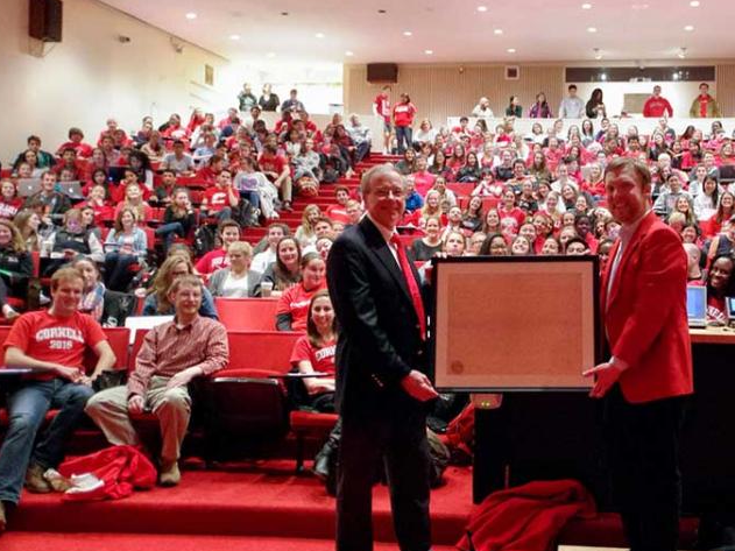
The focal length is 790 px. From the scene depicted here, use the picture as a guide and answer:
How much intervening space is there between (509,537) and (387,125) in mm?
13296

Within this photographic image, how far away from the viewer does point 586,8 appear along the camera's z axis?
978 millimetres

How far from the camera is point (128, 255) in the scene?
678 centimetres

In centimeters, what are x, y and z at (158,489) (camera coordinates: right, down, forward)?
(-90, 93, 345)

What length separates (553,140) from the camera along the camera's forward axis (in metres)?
12.7

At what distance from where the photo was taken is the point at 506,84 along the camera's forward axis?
17924mm

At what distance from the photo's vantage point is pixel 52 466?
3.56m

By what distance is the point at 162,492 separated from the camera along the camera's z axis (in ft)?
11.2

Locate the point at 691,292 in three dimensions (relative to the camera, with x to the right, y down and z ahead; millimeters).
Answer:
(1347, 72, 3207)

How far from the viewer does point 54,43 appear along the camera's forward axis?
84.3 inches

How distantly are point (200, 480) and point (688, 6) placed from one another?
10.4 feet

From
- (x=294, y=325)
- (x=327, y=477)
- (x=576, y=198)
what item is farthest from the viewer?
(x=576, y=198)

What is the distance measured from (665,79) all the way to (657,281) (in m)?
12.4

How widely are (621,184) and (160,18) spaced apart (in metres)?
1.44

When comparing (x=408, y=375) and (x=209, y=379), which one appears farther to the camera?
(x=209, y=379)

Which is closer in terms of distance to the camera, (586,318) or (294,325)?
(586,318)

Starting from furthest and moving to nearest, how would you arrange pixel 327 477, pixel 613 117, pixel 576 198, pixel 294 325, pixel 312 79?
pixel 613 117 → pixel 576 198 → pixel 294 325 → pixel 327 477 → pixel 312 79

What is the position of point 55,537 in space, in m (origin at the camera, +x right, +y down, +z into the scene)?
(-1.23, 1.04, 3.17)

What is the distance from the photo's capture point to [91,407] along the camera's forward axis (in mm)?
3634

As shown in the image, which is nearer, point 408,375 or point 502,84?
point 408,375

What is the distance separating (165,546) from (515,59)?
2.20m

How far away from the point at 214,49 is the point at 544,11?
0.70 metres

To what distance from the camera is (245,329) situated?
4932 millimetres
